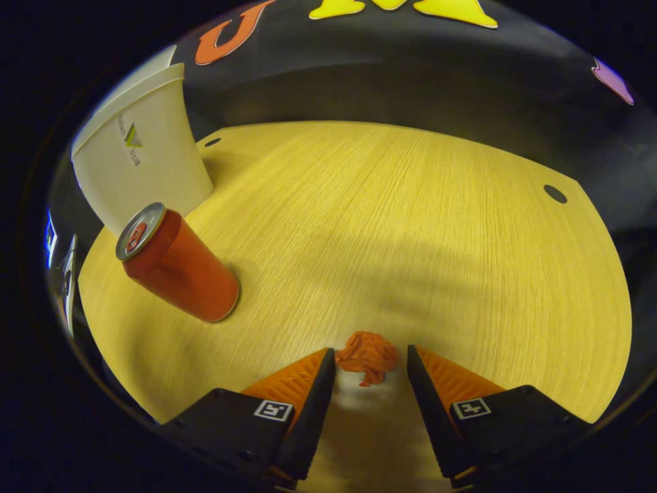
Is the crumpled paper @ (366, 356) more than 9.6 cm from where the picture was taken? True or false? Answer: True
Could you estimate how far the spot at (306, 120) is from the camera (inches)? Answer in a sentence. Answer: The camera sees the spot at (306, 120) at a depth of 19.1 in.
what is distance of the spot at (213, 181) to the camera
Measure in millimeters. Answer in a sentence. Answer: Along the camera's viewing axis, the spot at (213, 181) is 342 mm out.
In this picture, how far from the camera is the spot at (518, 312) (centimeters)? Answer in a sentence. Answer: The camera is separated from the spot at (518, 312) by 13.0 cm.
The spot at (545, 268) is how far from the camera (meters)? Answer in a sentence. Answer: Along the camera's viewing axis, the spot at (545, 268) is 0.147 m out.
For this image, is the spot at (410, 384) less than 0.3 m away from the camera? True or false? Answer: True
